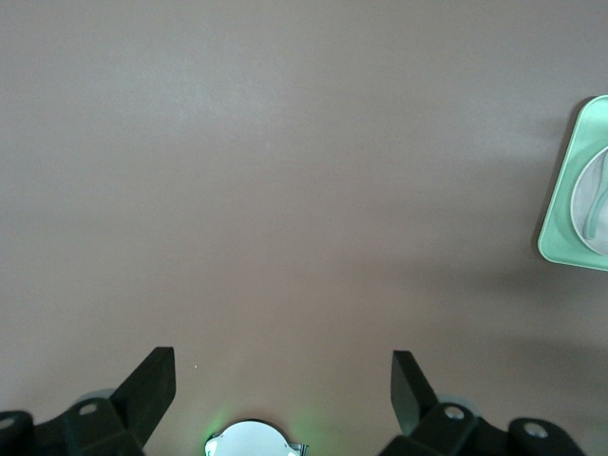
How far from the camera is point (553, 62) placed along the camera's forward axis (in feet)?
1.797

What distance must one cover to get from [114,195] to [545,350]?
2.638ft

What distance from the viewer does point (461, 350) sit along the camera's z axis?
65.9 centimetres

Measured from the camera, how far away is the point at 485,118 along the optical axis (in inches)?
22.45

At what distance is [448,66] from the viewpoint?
1.825ft

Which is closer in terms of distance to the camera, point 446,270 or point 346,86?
point 346,86

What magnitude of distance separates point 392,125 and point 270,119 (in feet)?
0.637

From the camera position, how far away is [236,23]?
556 mm

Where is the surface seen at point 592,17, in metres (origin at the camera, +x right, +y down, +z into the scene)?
(0.414, -0.311, 0.533)

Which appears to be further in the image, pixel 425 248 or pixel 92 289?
pixel 92 289

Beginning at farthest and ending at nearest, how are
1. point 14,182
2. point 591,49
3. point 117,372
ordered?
point 117,372, point 14,182, point 591,49

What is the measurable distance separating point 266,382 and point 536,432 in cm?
65.7

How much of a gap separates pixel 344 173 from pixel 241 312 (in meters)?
0.305

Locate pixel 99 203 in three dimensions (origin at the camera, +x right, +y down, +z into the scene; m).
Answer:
(-0.358, -0.049, 0.630)

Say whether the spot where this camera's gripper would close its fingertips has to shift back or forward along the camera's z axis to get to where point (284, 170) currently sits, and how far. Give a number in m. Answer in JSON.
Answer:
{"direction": "forward", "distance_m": 0.438}

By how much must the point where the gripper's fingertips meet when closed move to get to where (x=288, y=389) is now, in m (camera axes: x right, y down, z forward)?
(-0.025, 0.236, 0.530)

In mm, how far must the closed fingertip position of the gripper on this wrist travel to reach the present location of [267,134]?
482

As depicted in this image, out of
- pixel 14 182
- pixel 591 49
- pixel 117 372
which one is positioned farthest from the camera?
pixel 117 372

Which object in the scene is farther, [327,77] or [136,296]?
[136,296]

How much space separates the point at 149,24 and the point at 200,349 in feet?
1.815

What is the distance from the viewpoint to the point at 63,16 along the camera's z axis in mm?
565

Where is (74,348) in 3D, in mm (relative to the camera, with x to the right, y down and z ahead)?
(-443, 222, 696)

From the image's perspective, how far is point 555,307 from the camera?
24.96 inches

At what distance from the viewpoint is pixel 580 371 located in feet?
2.161

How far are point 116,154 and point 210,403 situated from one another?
0.489 m

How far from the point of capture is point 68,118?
0.599m

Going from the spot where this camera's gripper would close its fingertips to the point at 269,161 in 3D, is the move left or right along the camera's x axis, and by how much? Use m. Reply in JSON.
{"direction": "left", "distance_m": 0.051}
